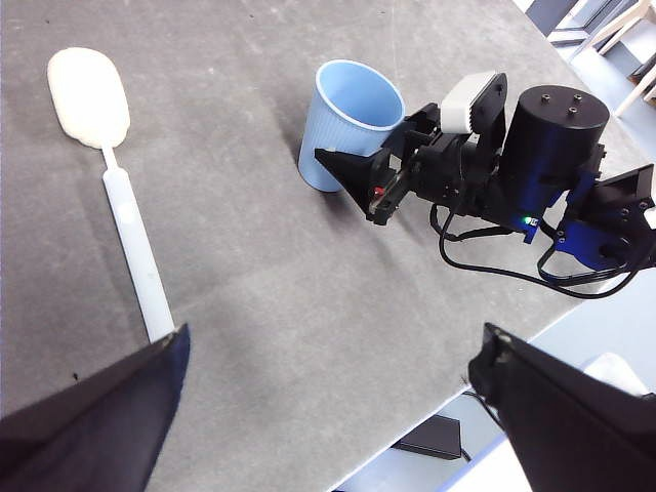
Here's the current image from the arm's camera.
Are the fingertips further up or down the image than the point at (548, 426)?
up
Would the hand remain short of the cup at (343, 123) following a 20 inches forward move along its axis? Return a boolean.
false
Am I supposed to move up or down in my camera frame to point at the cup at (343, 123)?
up
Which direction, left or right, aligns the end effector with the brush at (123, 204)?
left
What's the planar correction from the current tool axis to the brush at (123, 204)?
left: 6.6 inches; down: 1.0 inches
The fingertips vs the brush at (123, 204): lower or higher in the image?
lower
